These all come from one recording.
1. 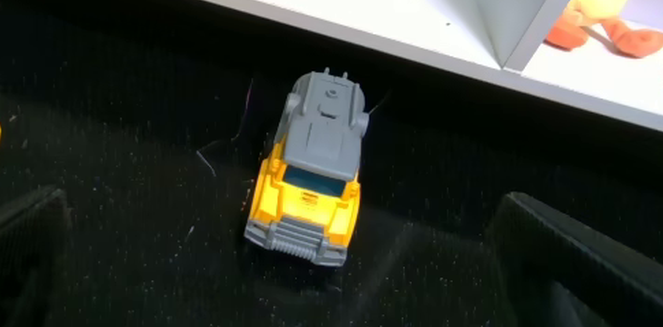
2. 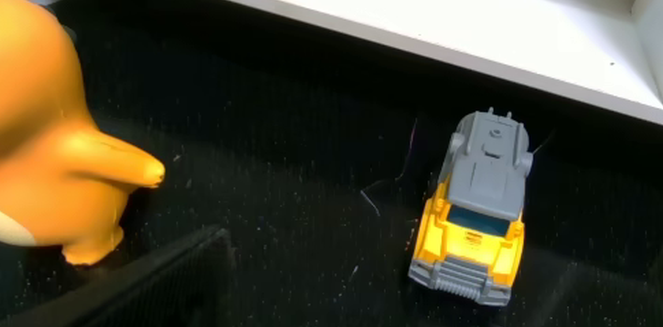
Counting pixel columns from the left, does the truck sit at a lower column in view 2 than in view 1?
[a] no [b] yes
a
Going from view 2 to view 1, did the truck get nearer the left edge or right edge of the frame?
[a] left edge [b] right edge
a
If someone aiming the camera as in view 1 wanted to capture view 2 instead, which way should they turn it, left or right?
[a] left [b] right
a
